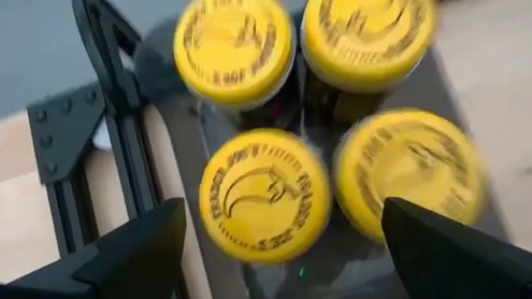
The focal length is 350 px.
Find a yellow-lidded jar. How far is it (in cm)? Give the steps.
Pixel: (264, 187)
Endpoints: (264, 129), (264, 262)
Size in pixels = 262 - 129 = 133 px
Physical size ~ 4.6 cm
Depth = focal length * physical size / size in pixels = 350 * 4.6 / 133 = 12.1 cm
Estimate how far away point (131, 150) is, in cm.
23.3
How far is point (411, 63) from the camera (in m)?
0.119
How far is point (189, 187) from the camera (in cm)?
24.1
